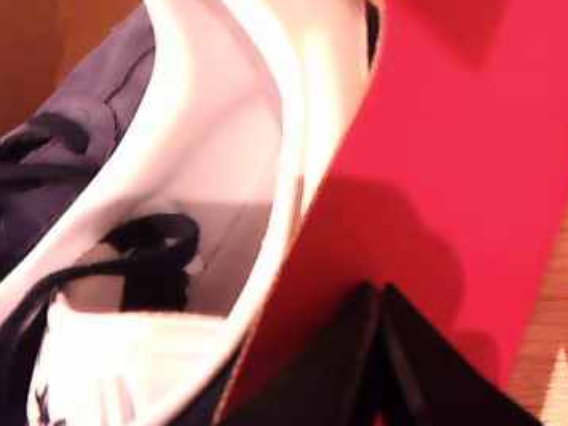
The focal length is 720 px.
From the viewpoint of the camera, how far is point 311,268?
11.9cm

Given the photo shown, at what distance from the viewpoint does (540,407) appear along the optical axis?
177 millimetres

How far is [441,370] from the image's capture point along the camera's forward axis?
97 mm

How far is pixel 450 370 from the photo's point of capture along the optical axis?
97 millimetres

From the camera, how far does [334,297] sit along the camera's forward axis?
12.6 cm

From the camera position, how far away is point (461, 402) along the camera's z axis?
8.9 centimetres

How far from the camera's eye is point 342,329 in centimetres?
11.1

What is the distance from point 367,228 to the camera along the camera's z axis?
129 millimetres

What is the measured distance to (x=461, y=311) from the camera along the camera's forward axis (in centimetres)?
16.0
